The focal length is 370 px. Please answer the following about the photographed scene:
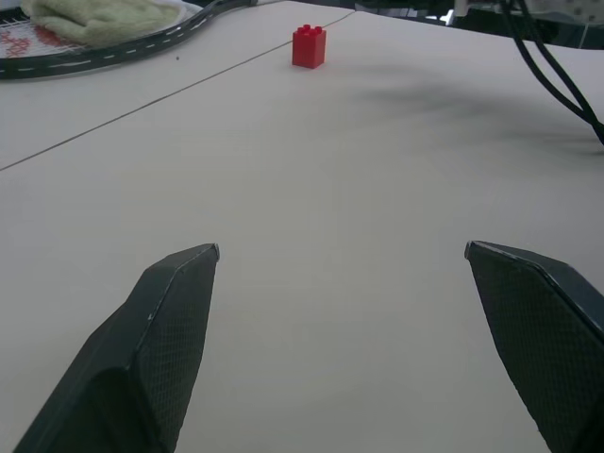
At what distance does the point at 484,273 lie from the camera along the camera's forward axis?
0.092 m

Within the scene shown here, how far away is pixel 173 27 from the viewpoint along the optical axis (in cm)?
44.9

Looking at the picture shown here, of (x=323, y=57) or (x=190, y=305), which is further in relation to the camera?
(x=323, y=57)

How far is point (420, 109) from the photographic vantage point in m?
0.358

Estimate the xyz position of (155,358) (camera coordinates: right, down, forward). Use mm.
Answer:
(-24, 22, 61)

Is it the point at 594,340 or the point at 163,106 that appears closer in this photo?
the point at 594,340

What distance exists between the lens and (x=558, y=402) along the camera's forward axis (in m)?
0.066

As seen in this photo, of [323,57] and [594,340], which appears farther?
[323,57]

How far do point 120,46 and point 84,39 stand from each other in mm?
67

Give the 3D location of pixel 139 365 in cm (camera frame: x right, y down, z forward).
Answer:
(-2.5, 2.1, 5.7)

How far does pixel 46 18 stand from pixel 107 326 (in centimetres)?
55.4

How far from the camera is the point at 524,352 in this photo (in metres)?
0.075

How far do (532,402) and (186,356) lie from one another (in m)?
0.069

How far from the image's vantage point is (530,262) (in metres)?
0.076

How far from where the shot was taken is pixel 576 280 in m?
0.069

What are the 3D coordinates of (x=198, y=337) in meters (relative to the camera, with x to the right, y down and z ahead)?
(-0.023, 0.024, 0.081)

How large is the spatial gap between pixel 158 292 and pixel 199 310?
0.058 feet

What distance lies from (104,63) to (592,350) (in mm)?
471

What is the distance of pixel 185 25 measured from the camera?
46.7 centimetres

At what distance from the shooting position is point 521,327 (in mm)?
76

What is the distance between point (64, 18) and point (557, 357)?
1.929 ft
